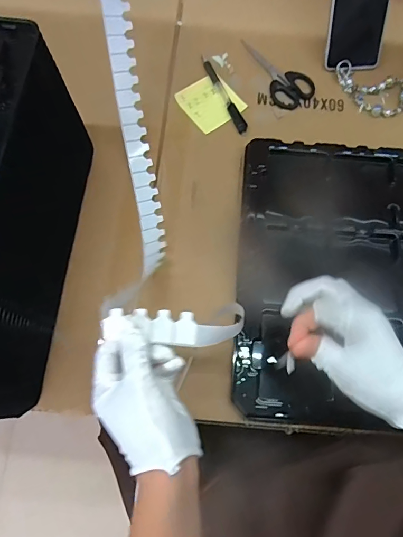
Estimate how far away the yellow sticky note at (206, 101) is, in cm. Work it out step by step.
Endpoints: (188, 117), (231, 88)
Real size ≈ 7.2 cm
Apparent size = √((231 − 188)² + (117 − 88)²) = 52 px
Focal length ≈ 410 px
Depth = focal length × real size / apparent size = 410 × 7.2 / 52 = 56.8 cm
